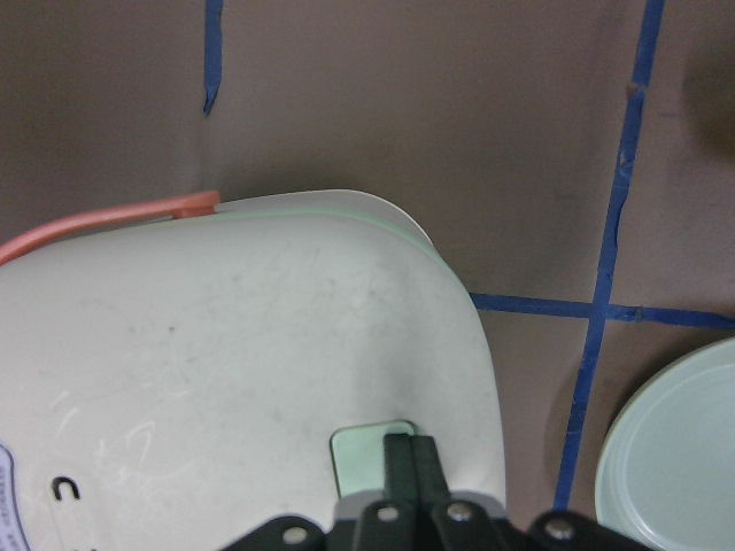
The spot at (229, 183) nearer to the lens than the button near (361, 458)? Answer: no
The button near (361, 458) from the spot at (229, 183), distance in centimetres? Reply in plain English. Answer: Measured in 3D, the distance from the button near (361, 458) to the spot at (229, 183) is 21.4 centimeters.
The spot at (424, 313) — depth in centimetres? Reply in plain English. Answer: The camera is separated from the spot at (424, 313) by 14.9 centimeters.
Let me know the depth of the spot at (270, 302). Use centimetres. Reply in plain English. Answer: In camera coordinates, the spot at (270, 302) has a depth of 14.5 centimeters.
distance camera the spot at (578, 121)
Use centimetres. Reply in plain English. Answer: The spot at (578, 121) sits 30.3 centimeters from the camera.
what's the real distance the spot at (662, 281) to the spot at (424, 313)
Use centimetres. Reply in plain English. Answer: The actual distance between the spot at (662, 281) and the spot at (424, 313) is close to 23.8 centimeters.
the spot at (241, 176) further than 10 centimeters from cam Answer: yes
